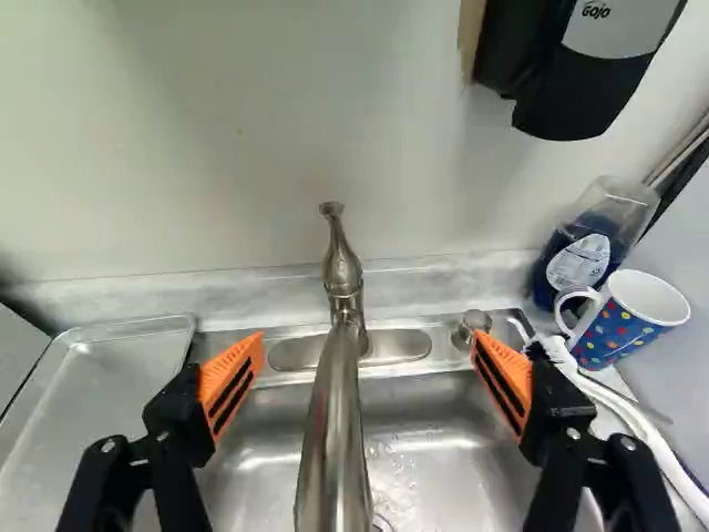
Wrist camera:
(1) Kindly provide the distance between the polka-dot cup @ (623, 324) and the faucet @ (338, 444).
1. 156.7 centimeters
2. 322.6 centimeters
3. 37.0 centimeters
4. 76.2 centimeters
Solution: 3.
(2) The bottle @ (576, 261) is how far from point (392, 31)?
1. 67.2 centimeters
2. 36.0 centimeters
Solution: 2.
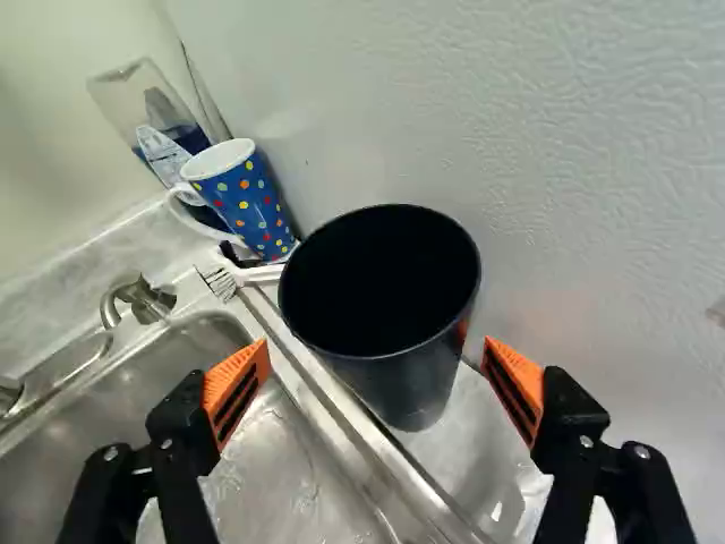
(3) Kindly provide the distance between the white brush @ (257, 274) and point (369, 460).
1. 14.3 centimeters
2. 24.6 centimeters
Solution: 2.
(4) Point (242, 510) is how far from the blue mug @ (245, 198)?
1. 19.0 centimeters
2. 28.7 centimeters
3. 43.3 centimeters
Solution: 3.
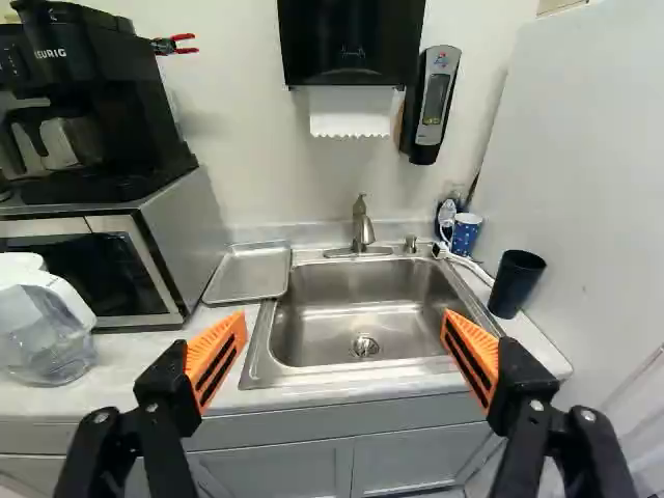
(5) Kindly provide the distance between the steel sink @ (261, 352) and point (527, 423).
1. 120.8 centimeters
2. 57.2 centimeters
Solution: 2.
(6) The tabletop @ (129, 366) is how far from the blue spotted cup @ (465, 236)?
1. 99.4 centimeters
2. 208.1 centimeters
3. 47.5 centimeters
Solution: 1.
